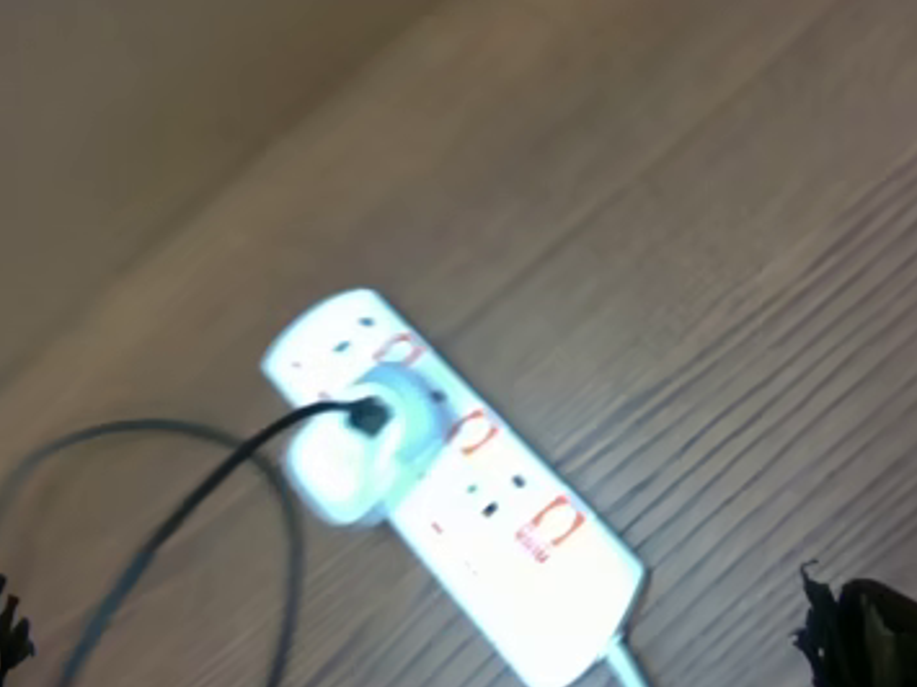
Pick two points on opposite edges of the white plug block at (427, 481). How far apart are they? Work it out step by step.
True size ≈ 20.9 cm
Edge pixels: (281, 335), (601, 655)
Size in pixels = √((601 − 281)² + (655 − 335)²) = 453 px
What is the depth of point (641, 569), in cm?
34.1
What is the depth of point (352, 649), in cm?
38.7
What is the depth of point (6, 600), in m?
0.456
